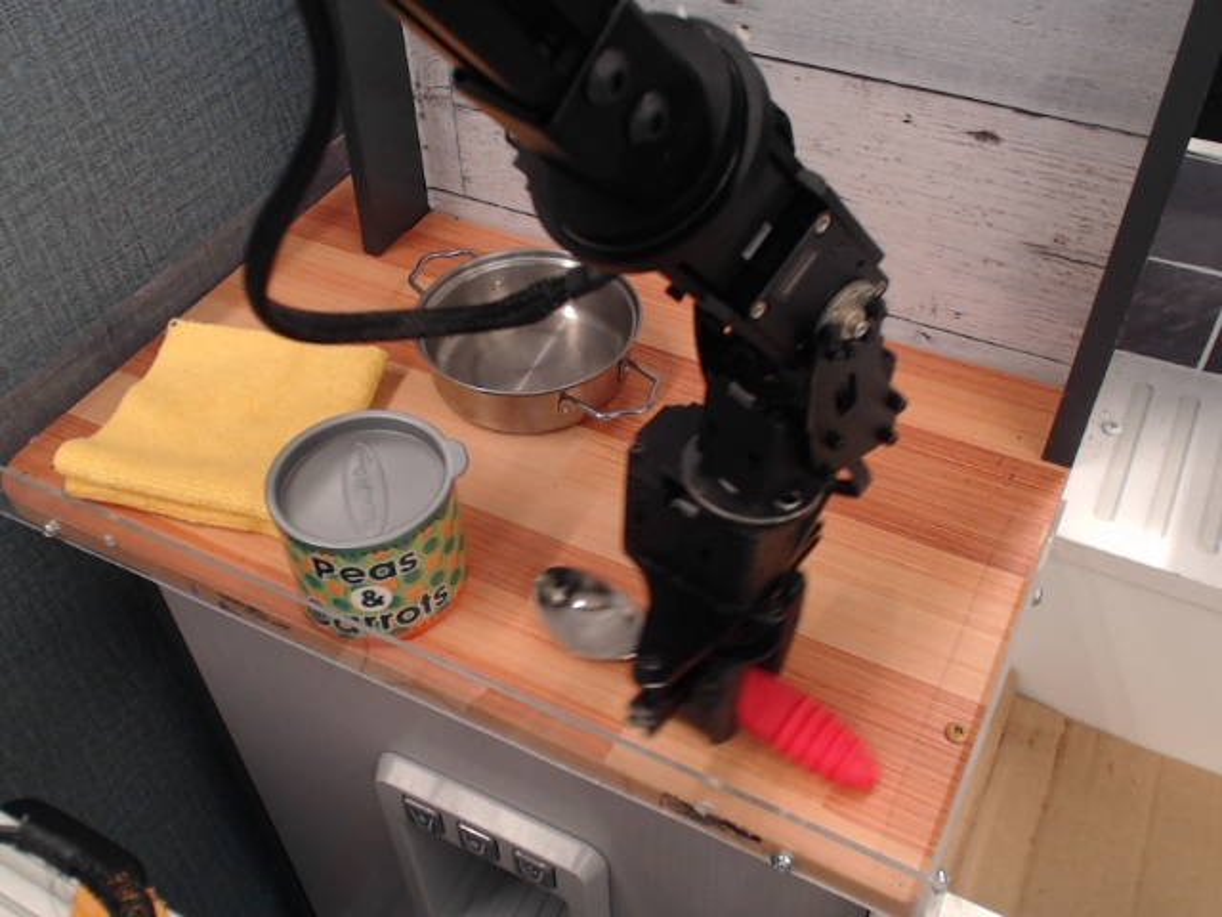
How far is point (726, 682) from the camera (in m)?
0.35
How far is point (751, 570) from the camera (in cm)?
33.4
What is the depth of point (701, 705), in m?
0.38
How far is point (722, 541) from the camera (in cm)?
33.4
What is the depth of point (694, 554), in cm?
34.6
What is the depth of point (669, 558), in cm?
35.4
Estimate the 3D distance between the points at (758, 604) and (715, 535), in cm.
3.1
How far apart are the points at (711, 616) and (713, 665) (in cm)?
1.6
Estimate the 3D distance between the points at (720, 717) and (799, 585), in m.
0.05
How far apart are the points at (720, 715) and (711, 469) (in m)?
0.09
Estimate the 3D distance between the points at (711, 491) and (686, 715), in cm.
10.5
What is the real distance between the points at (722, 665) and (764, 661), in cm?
5.4
